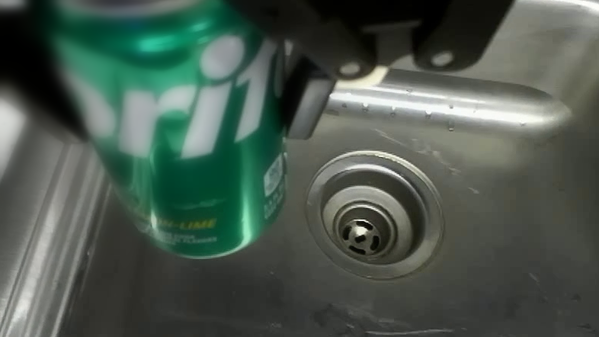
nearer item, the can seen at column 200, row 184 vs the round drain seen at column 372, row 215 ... the can
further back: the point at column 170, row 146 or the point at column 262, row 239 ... the point at column 262, row 239
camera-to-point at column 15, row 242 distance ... 270 mm
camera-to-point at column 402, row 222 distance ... 476 mm
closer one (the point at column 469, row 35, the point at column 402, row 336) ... the point at column 469, row 35
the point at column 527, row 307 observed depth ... 423 mm
